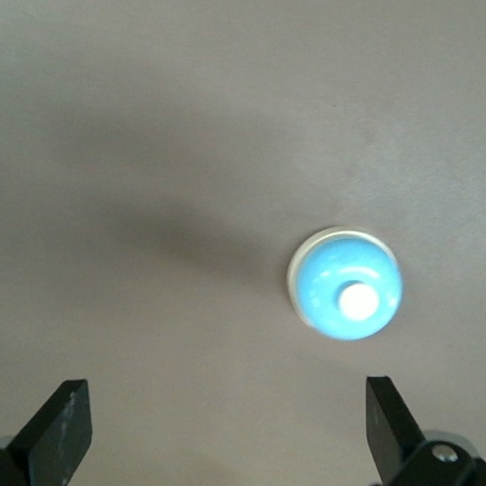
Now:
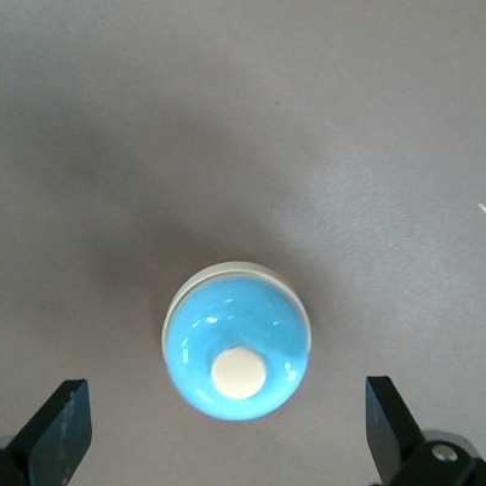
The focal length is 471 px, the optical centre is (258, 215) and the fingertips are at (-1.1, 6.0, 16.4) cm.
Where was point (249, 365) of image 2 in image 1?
[365, 296]
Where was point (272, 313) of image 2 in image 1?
[369, 257]
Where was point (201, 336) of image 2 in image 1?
[325, 285]
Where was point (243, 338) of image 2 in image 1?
[355, 279]
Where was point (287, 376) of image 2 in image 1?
[391, 299]
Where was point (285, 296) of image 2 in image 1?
[373, 243]
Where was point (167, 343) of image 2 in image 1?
[299, 296]
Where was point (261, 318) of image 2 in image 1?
[363, 262]
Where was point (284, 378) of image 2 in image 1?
[389, 301]
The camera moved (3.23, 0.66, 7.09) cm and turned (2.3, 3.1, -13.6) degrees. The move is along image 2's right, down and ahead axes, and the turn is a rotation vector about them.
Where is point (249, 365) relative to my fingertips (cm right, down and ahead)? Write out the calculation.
Match in image 1: (365, 296)
Lens distortion: small
Corrected for the turn = (365, 296) rotated by (-2.3, -3.1, 13.6) degrees = (315, 335)
Parallax in x = 315 - 249 = 66 px
Pixels from centre = 315 - 258 = 57 px
Depth = (focal length · move right - pixels from centre · move ahead) / parallax = (471 · 3.23 - 57 · 7.09) / 66 = (1521.33 - 404.13) / 66 = 1117.2 / 66 = 16.9 cm
Right of the camera = (x - centre x) · depth / focal length = (249 - 258) · 16.9 / 471 = -0.3 cm
Down from the camera = (y - centre y) · depth / focal length = (365 - 215) · 16.9 / 471 = 5.4 cm
From the fingertips = (right, down, depth) - fingertips = (-0.3, 5.4, 16.9) - (-1.1, 6.0, 16.4) = (0.8, -0.6, 0.5) cm
Would closing now pinch that exact spot? maybe
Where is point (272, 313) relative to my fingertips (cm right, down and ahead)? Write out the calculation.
Match in image 1: (369, 257)
Lens distortion: small
Corrected for the turn = (369, 257) rotated by (-2.3, -3.1, 13.6) degrees = (328, 297)
Parallax in x = 328 - 272 = 56 px
Pixels from centre = 328 - 258 = 70 px
Depth = (focal length · move right - pixels from centre · move ahead) / parallax = (471 · 3.23 - 70 · 7.09) / 56 = (1521.33 - 496.3) / 56 = 1025.03 / 56 = 18.3 cm
Right of the camera = (x - centre x) · depth / focal length = (272 - 258) · 18.3 / 471 = 0.5 cm
Down from the camera = (y - centre y) · depth / focal length = (313 - 215) · 18.3 / 471 = 3.8 cm
From the fingertips = (right, down, depth) - fingertips = (0.5, 3.8, 18.3) - (-1.1, 6.0, 16.4) = (1.6, -2.2, 1.9) cm
Would closing now pinch that exact spot? no
